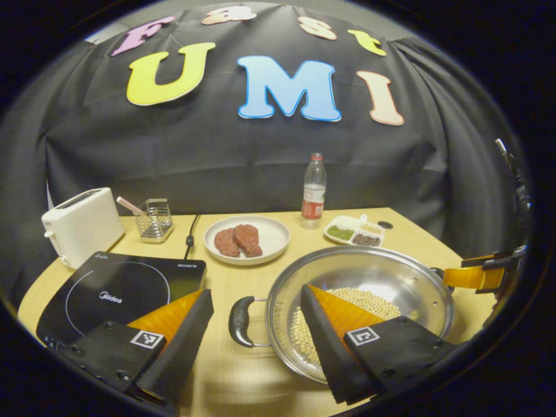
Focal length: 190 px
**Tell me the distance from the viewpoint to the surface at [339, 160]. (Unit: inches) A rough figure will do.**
I'd say 25 inches.

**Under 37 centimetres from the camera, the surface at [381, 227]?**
No.

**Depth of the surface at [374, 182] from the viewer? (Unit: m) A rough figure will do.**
The depth is 0.69 metres.

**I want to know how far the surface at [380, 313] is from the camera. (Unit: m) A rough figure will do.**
0.22 metres.

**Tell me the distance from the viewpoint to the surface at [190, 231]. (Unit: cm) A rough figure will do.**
Maybe 47 centimetres.

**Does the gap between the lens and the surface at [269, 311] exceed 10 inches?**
No.

